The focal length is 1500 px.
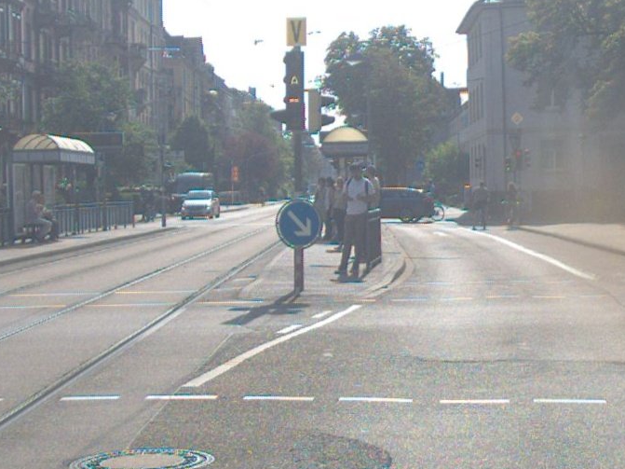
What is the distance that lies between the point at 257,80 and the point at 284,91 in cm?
53

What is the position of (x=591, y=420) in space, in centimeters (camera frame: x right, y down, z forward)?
(181, 115, 972)

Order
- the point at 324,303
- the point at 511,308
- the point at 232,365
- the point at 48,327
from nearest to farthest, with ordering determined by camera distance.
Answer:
the point at 232,365
the point at 48,327
the point at 511,308
the point at 324,303

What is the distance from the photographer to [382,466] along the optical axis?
8104mm

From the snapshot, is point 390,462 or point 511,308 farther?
point 511,308

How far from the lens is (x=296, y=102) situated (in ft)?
70.6

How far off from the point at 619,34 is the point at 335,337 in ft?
142

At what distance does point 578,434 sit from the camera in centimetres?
894

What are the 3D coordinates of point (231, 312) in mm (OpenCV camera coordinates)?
(-981, 904, 18459)

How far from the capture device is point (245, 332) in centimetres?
1584

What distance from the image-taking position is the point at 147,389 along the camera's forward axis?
448 inches

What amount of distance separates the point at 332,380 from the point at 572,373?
6.43 ft

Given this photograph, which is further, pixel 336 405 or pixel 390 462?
pixel 336 405

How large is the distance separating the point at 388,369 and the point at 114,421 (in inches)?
130

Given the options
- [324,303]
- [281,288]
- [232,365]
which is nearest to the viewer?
[232,365]

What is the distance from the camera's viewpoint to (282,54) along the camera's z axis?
21.4m

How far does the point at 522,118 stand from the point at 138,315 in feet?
150

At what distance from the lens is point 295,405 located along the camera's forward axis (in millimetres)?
10364

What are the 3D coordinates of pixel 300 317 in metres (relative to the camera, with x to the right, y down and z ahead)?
(-0.13, 0.92, 17.75)

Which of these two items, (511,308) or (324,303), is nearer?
(511,308)

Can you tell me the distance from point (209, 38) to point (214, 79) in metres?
0.55

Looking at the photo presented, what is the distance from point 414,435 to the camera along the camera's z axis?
29.8ft

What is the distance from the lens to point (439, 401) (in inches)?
418
